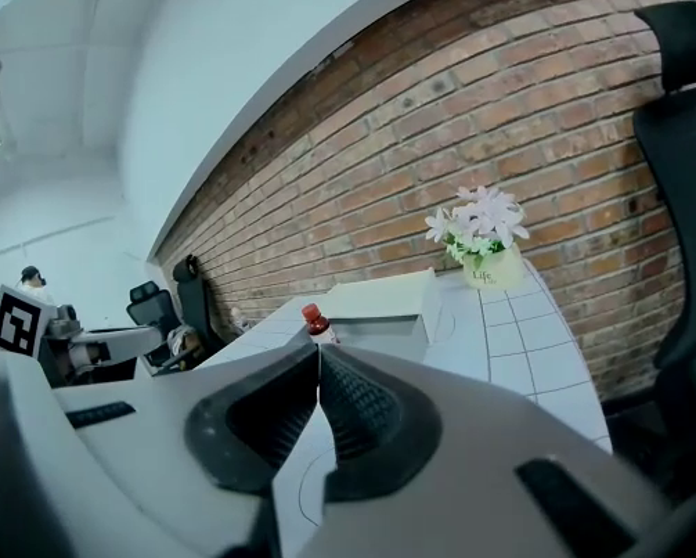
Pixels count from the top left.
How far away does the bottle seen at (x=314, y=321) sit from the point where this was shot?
Approx. 389 mm
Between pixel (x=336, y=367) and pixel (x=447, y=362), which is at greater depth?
Pixel (x=447, y=362)
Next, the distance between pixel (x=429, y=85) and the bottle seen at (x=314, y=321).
Approx. 595 mm
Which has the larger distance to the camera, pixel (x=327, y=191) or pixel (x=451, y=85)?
Pixel (x=327, y=191)
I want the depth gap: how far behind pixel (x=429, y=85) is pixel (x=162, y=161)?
Approx. 454 mm
